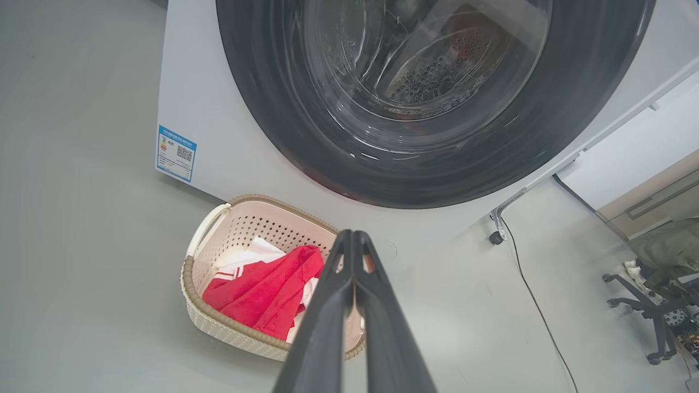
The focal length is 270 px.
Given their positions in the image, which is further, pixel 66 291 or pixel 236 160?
pixel 236 160

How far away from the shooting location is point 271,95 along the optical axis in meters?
0.35

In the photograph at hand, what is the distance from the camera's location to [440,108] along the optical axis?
38.8cm

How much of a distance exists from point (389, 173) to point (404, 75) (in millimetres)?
139

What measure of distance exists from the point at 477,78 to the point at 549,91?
86 millimetres

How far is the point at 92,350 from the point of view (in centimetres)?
31.6

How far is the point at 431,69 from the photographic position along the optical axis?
1.176 feet

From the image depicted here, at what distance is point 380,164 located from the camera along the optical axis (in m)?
0.41

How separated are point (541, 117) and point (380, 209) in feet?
0.93

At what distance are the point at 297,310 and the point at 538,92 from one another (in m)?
0.47

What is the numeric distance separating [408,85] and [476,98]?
95mm

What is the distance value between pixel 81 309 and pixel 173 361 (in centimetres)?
13.6

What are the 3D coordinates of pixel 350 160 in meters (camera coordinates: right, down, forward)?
(0.002, -0.074, 0.405)

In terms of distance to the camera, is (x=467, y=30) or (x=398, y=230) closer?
(x=467, y=30)

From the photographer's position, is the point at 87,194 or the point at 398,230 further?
the point at 398,230

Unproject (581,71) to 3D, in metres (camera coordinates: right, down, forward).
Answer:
(0.264, -0.157, 0.291)

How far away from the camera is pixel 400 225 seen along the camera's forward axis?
54.0cm

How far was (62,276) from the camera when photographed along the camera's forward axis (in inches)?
12.84

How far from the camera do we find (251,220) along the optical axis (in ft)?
1.62

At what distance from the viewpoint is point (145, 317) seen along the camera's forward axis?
0.37 metres

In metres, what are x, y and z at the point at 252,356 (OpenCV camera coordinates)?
(-0.162, 0.246, 0.439)
